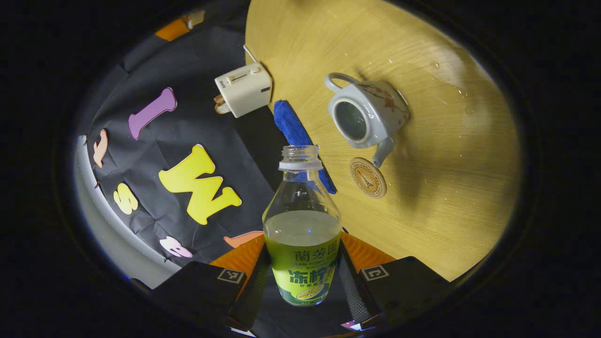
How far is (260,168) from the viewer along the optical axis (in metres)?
0.591

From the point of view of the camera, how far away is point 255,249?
9.7 cm

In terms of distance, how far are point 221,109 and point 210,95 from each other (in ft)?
0.619

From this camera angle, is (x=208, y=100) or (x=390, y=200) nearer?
(x=390, y=200)

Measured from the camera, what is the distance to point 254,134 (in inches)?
22.35

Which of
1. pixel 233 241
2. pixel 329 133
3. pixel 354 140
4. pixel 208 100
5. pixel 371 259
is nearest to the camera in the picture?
pixel 371 259

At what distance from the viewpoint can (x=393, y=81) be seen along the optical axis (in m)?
0.103

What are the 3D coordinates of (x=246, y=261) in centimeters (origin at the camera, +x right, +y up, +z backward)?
(-3.6, -7.0, -7.8)

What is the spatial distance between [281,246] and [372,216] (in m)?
0.312

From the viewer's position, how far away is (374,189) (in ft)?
0.831

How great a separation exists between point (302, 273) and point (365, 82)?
0.591 feet

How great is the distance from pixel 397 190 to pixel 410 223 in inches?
3.12

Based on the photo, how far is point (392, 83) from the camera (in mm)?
106

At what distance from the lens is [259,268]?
0.256 feet

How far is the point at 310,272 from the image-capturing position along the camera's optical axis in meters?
0.086

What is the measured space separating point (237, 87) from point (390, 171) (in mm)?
410

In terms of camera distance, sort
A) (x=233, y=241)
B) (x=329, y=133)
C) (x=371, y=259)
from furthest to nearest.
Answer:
1. (x=233, y=241)
2. (x=329, y=133)
3. (x=371, y=259)

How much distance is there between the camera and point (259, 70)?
0.319 metres

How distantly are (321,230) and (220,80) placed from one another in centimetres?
45.5

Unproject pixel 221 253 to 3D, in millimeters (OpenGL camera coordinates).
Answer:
(-438, -525, -623)

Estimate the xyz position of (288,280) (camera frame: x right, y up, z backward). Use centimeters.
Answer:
(-1.0, -10.3, -9.0)

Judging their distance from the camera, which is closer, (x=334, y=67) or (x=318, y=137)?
(x=334, y=67)

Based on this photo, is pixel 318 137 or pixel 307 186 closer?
pixel 307 186
